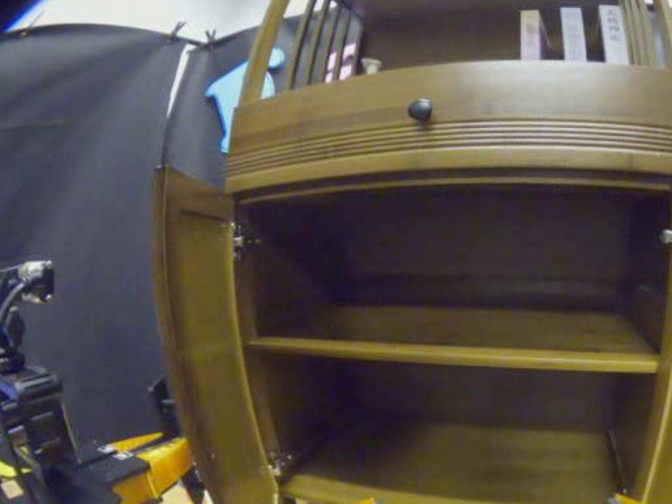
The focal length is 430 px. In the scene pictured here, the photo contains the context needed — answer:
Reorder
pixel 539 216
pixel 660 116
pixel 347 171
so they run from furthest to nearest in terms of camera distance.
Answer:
pixel 539 216 > pixel 347 171 > pixel 660 116

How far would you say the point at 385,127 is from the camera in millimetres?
459

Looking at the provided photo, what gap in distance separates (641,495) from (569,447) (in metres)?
0.305

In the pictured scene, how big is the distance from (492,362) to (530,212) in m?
0.427

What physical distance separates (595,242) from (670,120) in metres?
0.403

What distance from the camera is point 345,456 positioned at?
2.236 ft

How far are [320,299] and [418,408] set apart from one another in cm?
34.9

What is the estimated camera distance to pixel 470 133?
41.3 cm

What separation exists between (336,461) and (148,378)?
0.608 meters

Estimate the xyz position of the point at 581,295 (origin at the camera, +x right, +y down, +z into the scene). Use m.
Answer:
(0.448, 0.080, 0.668)

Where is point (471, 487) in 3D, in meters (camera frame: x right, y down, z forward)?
(0.188, 0.413, 0.524)

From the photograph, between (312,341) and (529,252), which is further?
(529,252)

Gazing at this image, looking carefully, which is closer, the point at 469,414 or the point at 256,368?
the point at 256,368

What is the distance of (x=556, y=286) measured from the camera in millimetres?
693

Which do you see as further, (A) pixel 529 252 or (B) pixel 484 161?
(A) pixel 529 252

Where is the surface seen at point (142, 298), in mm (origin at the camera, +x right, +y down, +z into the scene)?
(-523, 98, 1021)

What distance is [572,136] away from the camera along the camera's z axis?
1.189 ft

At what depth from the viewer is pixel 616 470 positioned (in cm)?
47.3

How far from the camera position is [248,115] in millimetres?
552

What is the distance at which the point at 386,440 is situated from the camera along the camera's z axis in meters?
0.728

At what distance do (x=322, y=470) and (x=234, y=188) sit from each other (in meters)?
0.530

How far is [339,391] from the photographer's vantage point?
830 mm

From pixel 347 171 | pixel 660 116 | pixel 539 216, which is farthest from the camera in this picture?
pixel 539 216
